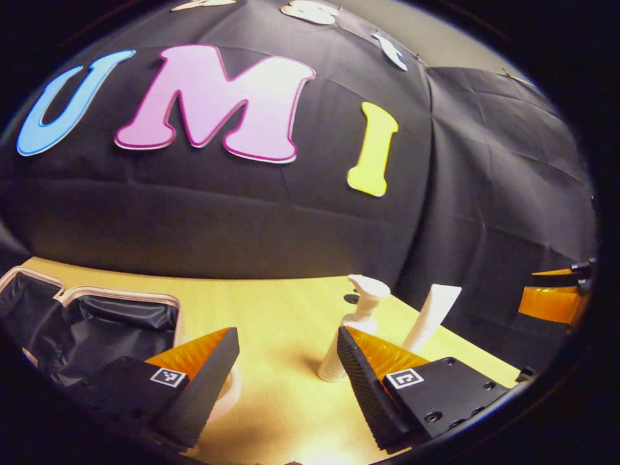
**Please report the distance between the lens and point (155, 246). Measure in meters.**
Roughly 0.330 m

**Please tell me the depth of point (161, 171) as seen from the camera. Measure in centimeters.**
Roughly 29.0 cm

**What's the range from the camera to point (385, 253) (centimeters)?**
Roughly 65.8 cm

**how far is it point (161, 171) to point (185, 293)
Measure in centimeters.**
Roughly 28.3 cm

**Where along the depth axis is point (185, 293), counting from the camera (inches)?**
Roughly 14.0 in

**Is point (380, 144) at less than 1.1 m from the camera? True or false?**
True

